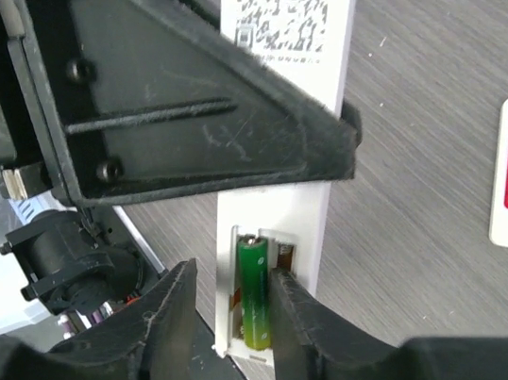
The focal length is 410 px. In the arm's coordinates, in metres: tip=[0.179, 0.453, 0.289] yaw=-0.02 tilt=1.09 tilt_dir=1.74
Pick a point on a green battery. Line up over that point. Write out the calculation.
Green battery: pixel (252, 245)
Going straight down, the gripper lands at: (231, 273)
Error right in the image ≈ 0.012 m
Error up in the image ≈ 0.008 m
Image right, in the arm's axes = (cos(yaw), sin(yaw)) = (cos(-0.02), sin(-0.02)) = (1.000, -0.020)
Image up, in the arm's axes = (-sin(yaw), cos(yaw)) = (0.020, 1.000)
Move = error right × image right + error up × image up = 0.012 × (1.000, -0.020) + 0.008 × (0.020, 1.000) = (0.012, 0.008) m
Target = tip + move = (0.179, 0.453) + (0.012, 0.008) = (0.191, 0.461) m
Length of the move = √(0.012² + 0.008²) = 0.014 m
Lined up to begin with (within 0.02 m)? 0.014 < 0.02, so yes
